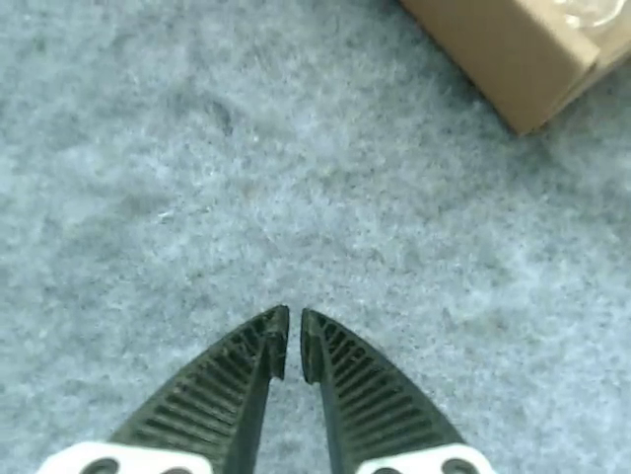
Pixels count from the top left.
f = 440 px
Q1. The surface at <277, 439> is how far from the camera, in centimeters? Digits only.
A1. 13.3

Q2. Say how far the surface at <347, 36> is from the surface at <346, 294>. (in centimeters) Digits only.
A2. 8.7

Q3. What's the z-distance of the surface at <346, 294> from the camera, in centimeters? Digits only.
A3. 13.8

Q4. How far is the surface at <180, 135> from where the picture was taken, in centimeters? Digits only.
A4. 14.9

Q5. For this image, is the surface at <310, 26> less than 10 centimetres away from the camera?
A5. no

